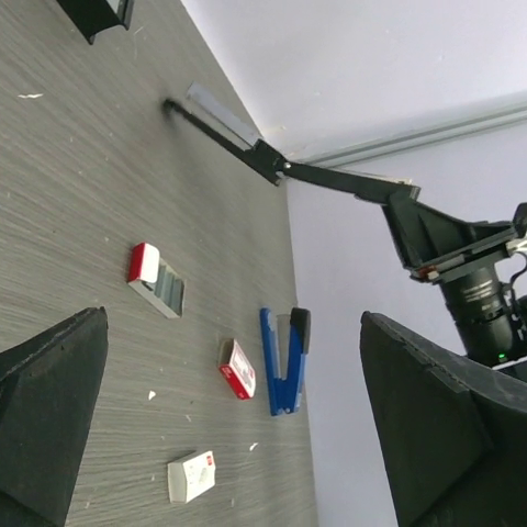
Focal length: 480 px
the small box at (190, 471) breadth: 1.3 inches
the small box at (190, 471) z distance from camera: 15.3 inches
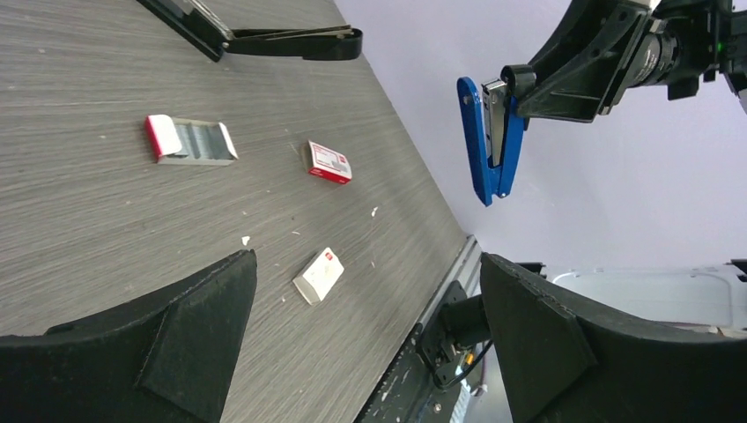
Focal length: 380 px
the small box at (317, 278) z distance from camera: 14.3 inches
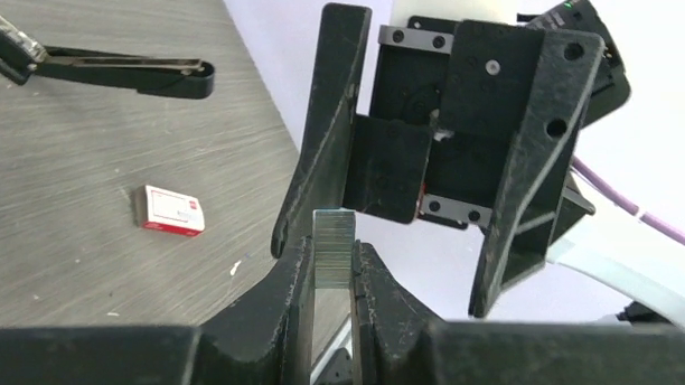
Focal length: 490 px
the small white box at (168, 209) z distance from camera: 18.2 inches
